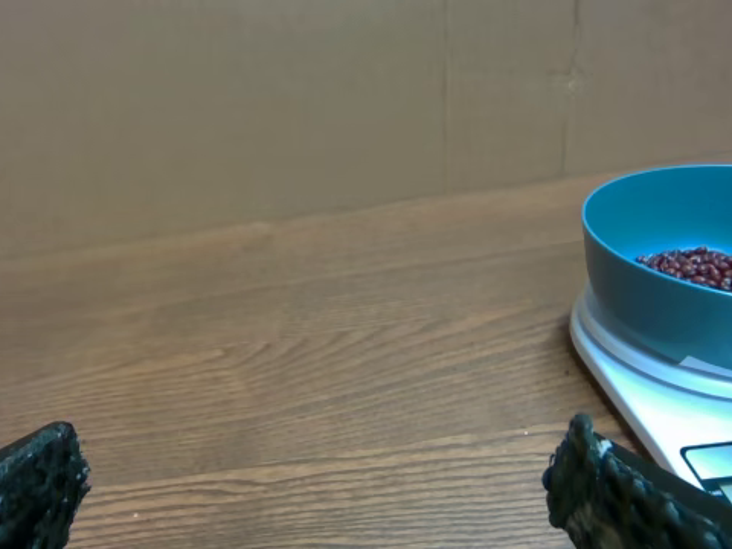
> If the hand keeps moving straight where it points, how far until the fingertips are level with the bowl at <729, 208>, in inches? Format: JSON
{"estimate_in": 9.8}
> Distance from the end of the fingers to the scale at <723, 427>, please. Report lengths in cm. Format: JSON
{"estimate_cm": 26.3}
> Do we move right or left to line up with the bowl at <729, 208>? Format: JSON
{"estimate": "right"}
